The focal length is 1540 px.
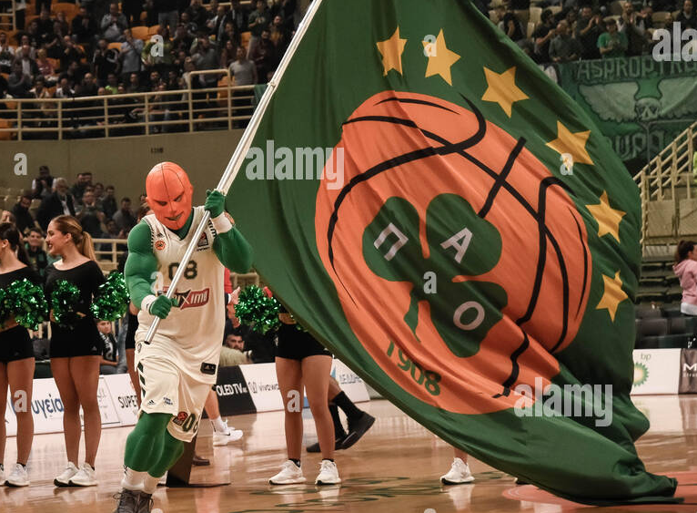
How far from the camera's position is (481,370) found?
9.08 metres

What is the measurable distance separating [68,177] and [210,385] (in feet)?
63.6

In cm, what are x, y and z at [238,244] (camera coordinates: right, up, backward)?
(-61, 7, -847)

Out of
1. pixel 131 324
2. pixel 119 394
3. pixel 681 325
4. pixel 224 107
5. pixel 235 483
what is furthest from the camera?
pixel 224 107

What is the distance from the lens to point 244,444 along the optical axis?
1487 cm

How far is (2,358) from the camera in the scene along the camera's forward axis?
11.1 metres

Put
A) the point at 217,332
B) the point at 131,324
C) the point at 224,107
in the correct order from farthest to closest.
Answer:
1. the point at 224,107
2. the point at 131,324
3. the point at 217,332

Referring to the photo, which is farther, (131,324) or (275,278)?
(131,324)

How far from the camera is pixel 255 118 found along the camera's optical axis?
334 inches

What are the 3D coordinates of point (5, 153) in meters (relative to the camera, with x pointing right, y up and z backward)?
(-6.20, 1.86, -27.57)

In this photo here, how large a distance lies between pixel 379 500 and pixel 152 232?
8.17ft

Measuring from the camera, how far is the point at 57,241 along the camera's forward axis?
11.3 m

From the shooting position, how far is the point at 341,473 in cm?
1188

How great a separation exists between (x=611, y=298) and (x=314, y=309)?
1.90 metres

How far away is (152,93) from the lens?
26.0 m

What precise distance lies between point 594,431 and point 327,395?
274 centimetres

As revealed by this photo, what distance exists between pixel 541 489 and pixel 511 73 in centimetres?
258

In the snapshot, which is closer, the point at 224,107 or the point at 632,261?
the point at 632,261

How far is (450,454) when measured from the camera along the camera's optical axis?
13200 millimetres

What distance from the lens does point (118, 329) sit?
20.4m

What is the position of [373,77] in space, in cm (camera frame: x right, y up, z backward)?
(15, 110, -948)

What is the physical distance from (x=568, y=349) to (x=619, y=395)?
0.40 meters

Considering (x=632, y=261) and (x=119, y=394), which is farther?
(x=119, y=394)
